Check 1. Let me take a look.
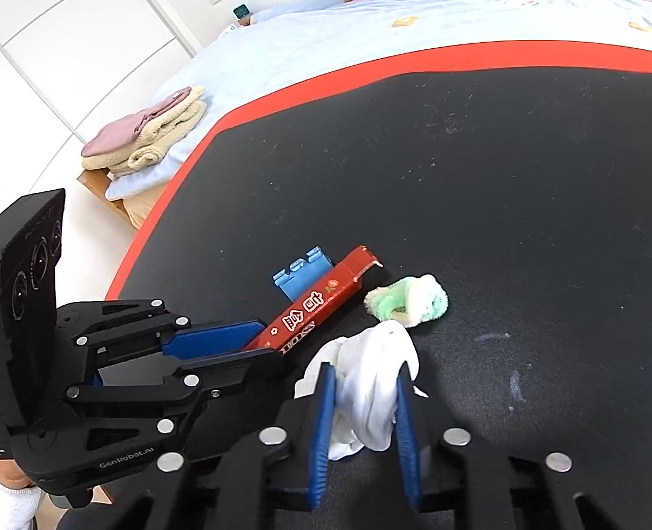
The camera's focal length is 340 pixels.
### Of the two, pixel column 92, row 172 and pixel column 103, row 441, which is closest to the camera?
pixel column 103, row 441

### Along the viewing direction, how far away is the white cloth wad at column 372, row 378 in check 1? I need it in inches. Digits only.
4.4

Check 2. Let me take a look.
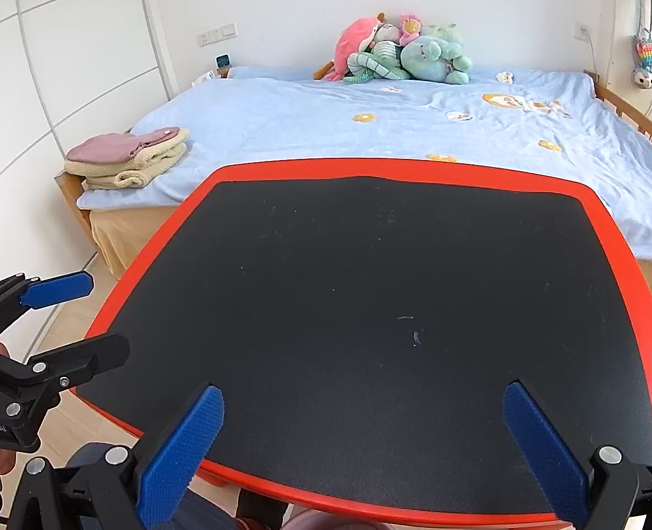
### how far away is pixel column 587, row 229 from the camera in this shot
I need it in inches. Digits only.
14.6

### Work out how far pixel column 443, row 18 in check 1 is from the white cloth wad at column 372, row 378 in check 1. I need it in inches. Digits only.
29.5

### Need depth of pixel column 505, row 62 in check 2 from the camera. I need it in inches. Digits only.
47.2

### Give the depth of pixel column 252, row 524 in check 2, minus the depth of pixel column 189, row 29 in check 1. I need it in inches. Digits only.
-39.5

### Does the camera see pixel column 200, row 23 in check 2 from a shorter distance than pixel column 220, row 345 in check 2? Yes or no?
No

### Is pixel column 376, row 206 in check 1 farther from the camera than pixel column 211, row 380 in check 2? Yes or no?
No

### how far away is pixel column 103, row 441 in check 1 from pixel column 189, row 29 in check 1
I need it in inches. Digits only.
82.6

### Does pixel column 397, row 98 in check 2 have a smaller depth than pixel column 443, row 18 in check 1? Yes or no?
No

